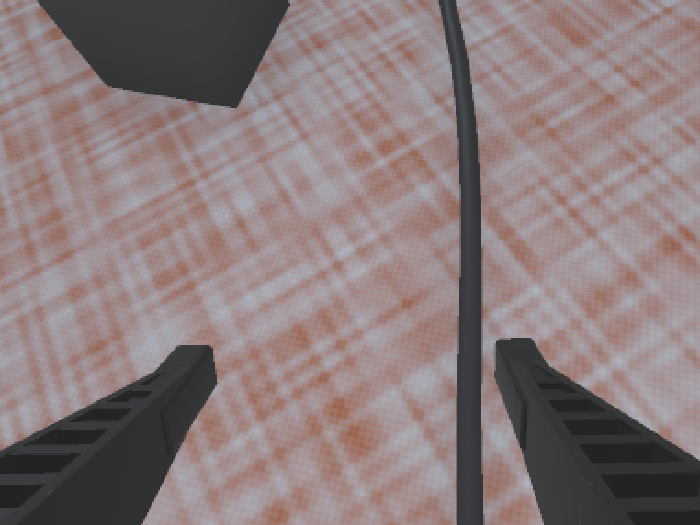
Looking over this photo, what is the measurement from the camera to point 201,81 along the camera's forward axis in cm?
18.8

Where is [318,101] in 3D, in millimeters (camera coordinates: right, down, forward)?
(-11, -61, 192)

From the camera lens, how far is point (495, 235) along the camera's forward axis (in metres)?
0.157

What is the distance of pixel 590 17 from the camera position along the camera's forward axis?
188mm

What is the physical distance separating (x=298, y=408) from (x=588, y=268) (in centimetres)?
9.4

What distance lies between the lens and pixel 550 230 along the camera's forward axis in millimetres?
155

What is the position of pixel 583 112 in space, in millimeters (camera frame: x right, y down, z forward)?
(82, -52, 171)

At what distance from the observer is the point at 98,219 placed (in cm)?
18.5

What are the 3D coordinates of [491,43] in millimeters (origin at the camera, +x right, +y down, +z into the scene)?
(55, -85, 191)

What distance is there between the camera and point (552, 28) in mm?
189

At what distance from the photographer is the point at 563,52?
183 mm

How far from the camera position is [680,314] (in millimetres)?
138

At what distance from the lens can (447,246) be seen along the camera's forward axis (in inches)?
6.24
